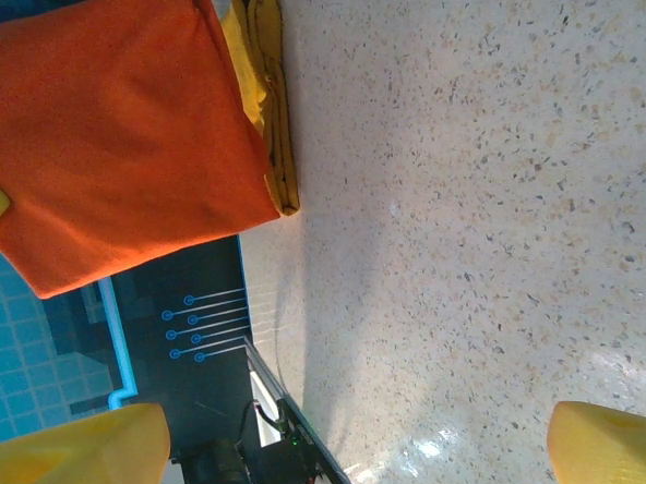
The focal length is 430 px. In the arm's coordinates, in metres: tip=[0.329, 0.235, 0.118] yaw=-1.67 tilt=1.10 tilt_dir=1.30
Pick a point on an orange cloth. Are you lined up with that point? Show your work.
Orange cloth: at (134, 160)
Where the gripper would land if it went straight down: (644, 322)
Offset right in the picture ~ -0.307 m
Offset up in the picture ~ 0.043 m
Picture right, in the arm's axes = (cos(yaw), sin(yaw)) = (cos(-1.67), sin(-1.67)) = (-0.099, -0.995)
Picture up, in the arm's axes = (-sin(yaw), cos(yaw)) = (0.995, -0.099)
Move = offset right * picture right + offset up * picture up = -0.307 * (-0.099, -0.995) + 0.043 * (0.995, -0.099) = (0.073, 0.301) m
Target = tip + move = (0.329, 0.235) + (0.073, 0.301) = (0.402, 0.536) m
Distance to move = sqrt(0.073**2 + 0.301**2) = 0.310 m
Lined up (within 0.02 m)? 0.310 >= 0.02, so no
